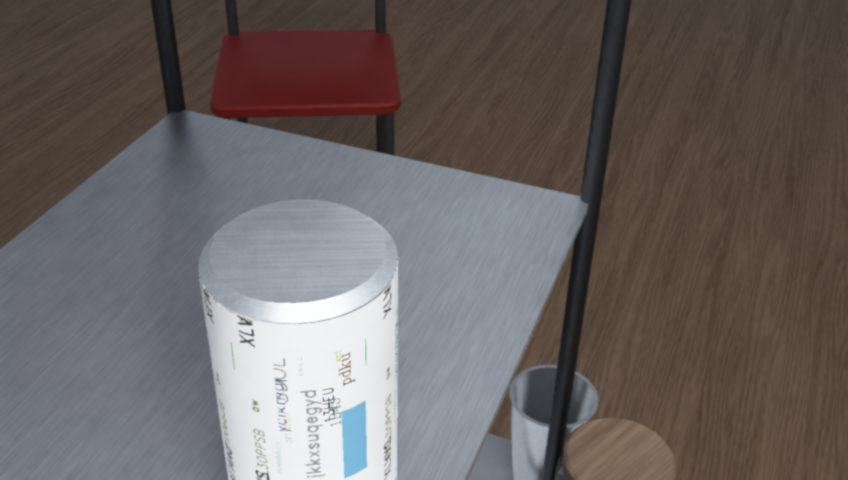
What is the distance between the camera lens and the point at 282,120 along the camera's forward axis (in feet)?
10.212

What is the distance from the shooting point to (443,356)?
0.463 m

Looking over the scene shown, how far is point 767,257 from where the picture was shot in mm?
2574

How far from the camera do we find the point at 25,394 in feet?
1.434

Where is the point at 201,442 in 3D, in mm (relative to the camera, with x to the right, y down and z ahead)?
(-94, 86, 416)

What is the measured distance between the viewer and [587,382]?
756mm

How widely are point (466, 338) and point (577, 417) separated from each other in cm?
33.1

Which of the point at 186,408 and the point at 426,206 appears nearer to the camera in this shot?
the point at 186,408

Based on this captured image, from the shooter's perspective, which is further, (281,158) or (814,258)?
(814,258)

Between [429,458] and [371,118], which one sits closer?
[429,458]

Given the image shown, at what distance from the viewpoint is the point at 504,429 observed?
206.3 cm

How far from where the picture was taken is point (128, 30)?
11.934ft

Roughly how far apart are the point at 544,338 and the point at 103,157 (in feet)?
4.775

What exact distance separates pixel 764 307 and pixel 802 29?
1.786 metres

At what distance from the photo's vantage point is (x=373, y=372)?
0.330 metres

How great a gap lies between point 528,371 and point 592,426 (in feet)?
0.376

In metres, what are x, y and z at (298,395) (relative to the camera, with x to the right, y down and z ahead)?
(-0.041, 0.051, 0.319)

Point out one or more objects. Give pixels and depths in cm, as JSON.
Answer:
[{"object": "can", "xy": [304, 342], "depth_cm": 30.6}]
